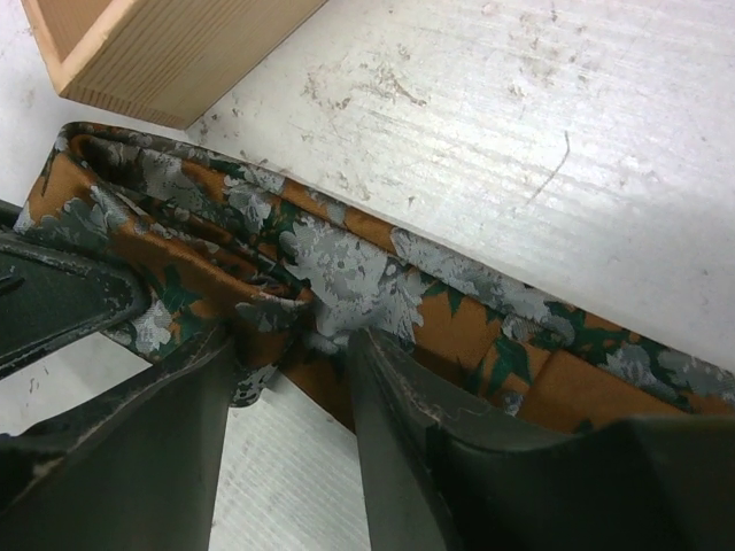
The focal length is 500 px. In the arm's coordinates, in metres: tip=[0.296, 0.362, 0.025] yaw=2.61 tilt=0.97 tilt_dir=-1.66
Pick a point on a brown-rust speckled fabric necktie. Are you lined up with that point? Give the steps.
Brown-rust speckled fabric necktie: pixel (252, 253)
Spot straight below the gripper: (290, 335)
Offset right in the image: about -0.016 m
Offset up in the image: about 0.024 m
Image right, in the arm's axes = (cos(yaw), sin(yaw)) = (cos(2.61), sin(2.61)) = (-0.862, 0.507)
Image up, in the arm's axes = (-sin(yaw), cos(yaw)) = (-0.507, -0.862)
Move = offset right * image right + offset up * image up = -0.016 * (-0.862, 0.507) + 0.024 * (-0.507, -0.862) = (0.002, -0.029) m
New position = tip + move = (0.296, 0.362) + (0.002, -0.029) = (0.298, 0.333) m
Length of the move = sqrt(0.002^2 + (-0.029)^2) = 0.029 m
Lined up (within 0.02 m)? 0.029 >= 0.02, so no
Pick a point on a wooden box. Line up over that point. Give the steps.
Wooden box: pixel (147, 57)
Spot straight below the gripper: (290, 335)
Offset right in the image: about -0.038 m
Offset up in the image: about 0.082 m
Image right, in the arm's axes = (cos(yaw), sin(yaw)) = (cos(2.61), sin(2.61)) = (-0.862, 0.507)
Image up, in the arm's axes = (-sin(yaw), cos(yaw)) = (-0.507, -0.862)
Move = offset right * image right + offset up * image up = -0.038 * (-0.862, 0.507) + 0.082 * (-0.507, -0.862) = (-0.009, -0.090) m
New position = tip + move = (0.296, 0.362) + (-0.009, -0.090) = (0.287, 0.272) m
Length of the move = sqrt((-0.009)^2 + (-0.090)^2) = 0.090 m
Lined up to begin with (within 0.02 m)? 0.090 >= 0.02, so no
